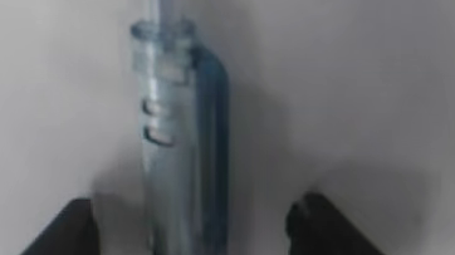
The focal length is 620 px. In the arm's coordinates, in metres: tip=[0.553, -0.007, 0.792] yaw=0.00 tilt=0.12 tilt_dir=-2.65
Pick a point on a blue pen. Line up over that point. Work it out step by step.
Blue pen: pixel (177, 222)
Spot straight below the gripper: (192, 214)
Gap right in the picture ≈ -0.002 m
Gap up in the picture ≈ 0.007 m
Picture right, in the arm's axes = (cos(yaw), sin(yaw)) = (cos(0.00), sin(0.00)) = (1.000, 0.000)
Picture up, in the arm's axes = (-sin(yaw), cos(yaw)) = (0.000, 1.000)
Move = gap right × picture right + gap up × picture up = -0.002 × (1.000, 0.000) + 0.007 × (0.000, 1.000) = (-0.002, 0.007) m
New position = tip + move = (0.553, -0.007) + (-0.002, 0.007) = (0.551, 0.000) m
Length of the move = √((-0.002)² + 0.007²) = 0.007 m
Lined up already (within 0.02 m)? 0.007 < 0.02, so yes
